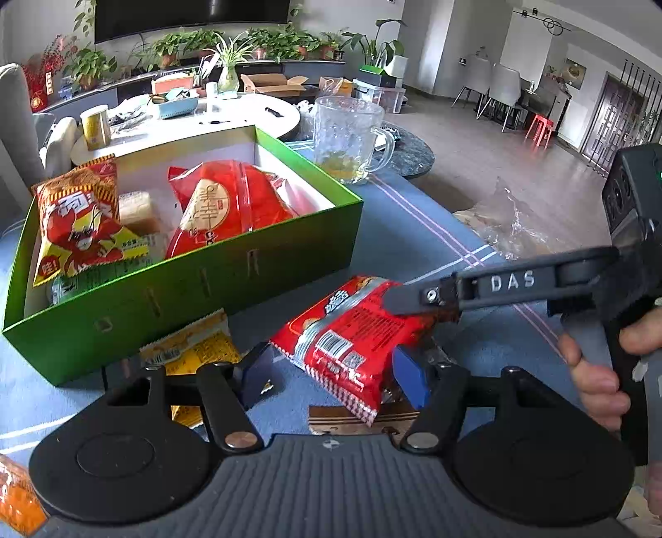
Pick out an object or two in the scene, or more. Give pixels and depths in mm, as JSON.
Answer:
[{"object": "green box", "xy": [185, 284], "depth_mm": 182}, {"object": "blue tablecloth", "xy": [413, 215], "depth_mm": 359}]

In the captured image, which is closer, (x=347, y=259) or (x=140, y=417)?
(x=140, y=417)

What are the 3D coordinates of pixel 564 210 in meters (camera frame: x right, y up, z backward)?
(1.949, 0.551, -1.995)

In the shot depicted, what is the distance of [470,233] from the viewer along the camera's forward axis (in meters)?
0.350

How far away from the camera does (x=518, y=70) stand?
11.939 feet

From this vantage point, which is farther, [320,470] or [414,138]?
[414,138]

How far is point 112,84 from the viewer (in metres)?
1.452

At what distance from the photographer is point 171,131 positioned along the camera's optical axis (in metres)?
0.738

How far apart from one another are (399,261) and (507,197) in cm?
23.0

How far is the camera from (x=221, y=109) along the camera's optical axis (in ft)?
2.944

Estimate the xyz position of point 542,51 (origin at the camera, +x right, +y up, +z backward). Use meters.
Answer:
(3.512, 3.722, -3.136)

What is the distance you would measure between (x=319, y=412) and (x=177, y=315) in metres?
0.113

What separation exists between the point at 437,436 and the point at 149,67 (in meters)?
2.560

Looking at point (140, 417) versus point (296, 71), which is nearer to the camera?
point (140, 417)

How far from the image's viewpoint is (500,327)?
0.250 meters

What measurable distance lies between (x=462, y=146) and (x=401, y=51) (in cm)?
140.9

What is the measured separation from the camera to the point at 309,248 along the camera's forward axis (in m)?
0.232

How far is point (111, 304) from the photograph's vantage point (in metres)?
0.152
